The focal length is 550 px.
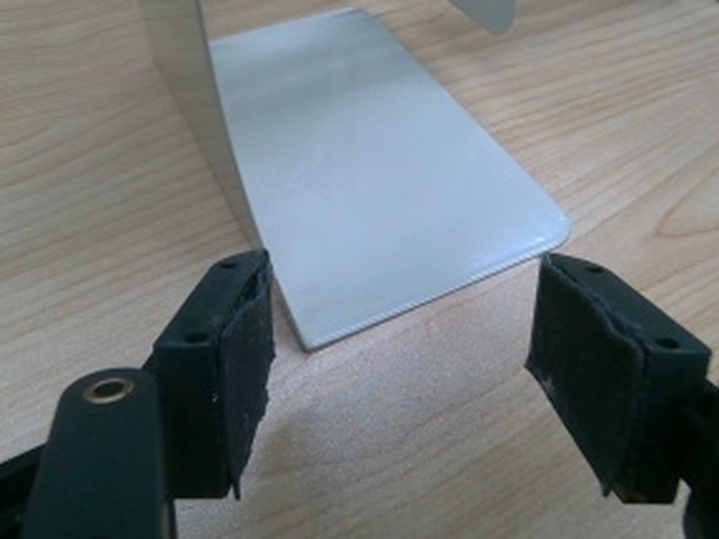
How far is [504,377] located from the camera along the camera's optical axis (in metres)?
0.126

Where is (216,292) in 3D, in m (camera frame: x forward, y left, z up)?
(0.083, 0.022, -0.003)

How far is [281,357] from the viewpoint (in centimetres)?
12.6

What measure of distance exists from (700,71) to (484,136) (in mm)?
98

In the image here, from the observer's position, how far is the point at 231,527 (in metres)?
0.104

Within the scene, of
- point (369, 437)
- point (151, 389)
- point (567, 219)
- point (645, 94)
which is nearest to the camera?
point (151, 389)

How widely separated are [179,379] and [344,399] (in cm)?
5.7

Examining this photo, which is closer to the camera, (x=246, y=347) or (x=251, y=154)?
(x=246, y=347)

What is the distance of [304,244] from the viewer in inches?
5.78

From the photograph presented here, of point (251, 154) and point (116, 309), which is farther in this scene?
point (251, 154)

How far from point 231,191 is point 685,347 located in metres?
0.117

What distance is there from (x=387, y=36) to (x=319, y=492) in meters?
0.172

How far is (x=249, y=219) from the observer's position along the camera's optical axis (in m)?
0.146

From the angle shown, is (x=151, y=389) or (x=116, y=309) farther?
(x=116, y=309)

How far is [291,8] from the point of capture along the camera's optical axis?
22.2 cm

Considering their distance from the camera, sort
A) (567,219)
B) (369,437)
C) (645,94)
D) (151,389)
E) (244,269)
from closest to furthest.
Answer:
(151,389)
(244,269)
(369,437)
(567,219)
(645,94)

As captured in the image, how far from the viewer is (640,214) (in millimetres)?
159

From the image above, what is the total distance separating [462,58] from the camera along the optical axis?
0.205m

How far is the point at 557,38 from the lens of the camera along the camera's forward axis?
0.216 metres

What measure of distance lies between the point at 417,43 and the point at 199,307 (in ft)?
0.548

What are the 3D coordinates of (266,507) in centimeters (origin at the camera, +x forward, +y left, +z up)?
(10.6, 1.8, -4.6)

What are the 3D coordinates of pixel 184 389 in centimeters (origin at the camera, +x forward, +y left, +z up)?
(7.0, 2.3, -1.5)

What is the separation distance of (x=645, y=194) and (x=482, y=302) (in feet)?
0.224
